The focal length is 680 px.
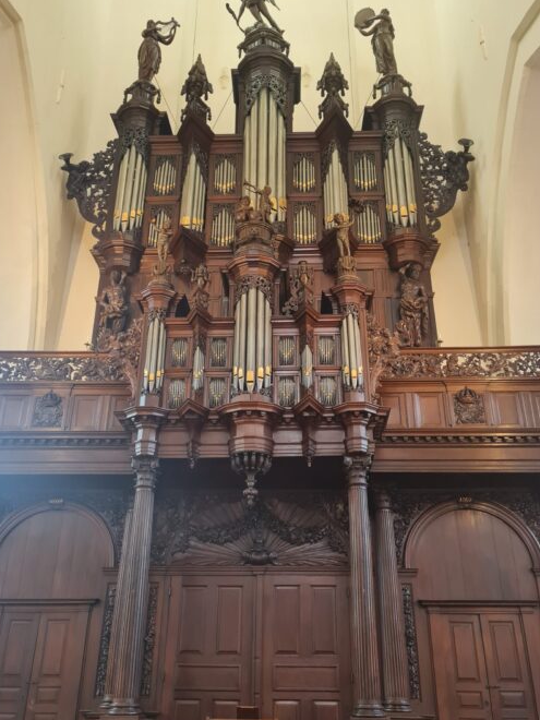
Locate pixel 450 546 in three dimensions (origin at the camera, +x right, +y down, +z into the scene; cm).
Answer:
(223, 231, 845)

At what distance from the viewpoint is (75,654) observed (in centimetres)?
812

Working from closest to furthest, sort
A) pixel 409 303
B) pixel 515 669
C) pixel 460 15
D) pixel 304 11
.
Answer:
pixel 515 669, pixel 409 303, pixel 460 15, pixel 304 11

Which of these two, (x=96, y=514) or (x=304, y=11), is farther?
(x=304, y=11)

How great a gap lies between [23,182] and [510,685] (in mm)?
9763

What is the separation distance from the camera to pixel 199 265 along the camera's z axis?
33.4 feet

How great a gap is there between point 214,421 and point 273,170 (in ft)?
16.1

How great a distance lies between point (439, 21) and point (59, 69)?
7576 mm

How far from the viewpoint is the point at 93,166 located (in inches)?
461

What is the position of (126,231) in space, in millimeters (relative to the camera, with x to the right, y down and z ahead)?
(-2266, -2016, 10630)

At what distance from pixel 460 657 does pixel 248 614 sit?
100 inches

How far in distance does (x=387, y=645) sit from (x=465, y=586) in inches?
50.3

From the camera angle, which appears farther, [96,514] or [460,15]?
[460,15]

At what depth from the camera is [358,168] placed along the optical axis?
11313mm

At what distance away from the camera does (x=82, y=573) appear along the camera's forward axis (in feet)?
27.8

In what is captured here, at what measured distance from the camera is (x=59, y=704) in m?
7.88

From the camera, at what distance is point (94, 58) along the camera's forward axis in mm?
13363

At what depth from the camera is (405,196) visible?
10.7 m

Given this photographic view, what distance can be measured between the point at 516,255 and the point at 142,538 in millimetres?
6745

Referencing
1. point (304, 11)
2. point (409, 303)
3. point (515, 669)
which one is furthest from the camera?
point (304, 11)

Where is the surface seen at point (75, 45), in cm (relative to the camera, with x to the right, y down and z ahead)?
(-353, -571, 1227)

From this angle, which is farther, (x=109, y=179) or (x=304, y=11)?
(x=304, y=11)

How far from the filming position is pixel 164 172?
11385 mm
